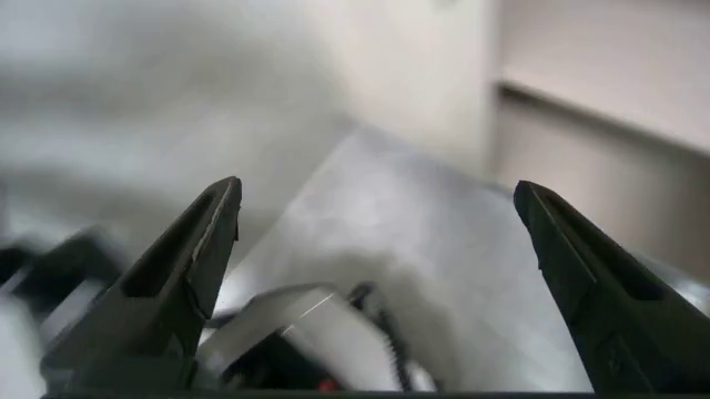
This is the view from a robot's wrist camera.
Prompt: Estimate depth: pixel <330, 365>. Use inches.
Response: approximately 29.6 in

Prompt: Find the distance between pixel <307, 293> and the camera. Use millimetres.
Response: approximately 828 mm

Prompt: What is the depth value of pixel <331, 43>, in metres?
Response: approximately 0.625 m

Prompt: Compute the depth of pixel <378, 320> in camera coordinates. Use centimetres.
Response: approximately 80.4 cm

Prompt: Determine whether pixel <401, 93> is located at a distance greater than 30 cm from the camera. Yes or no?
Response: yes

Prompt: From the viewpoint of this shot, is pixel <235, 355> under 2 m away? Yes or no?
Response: yes

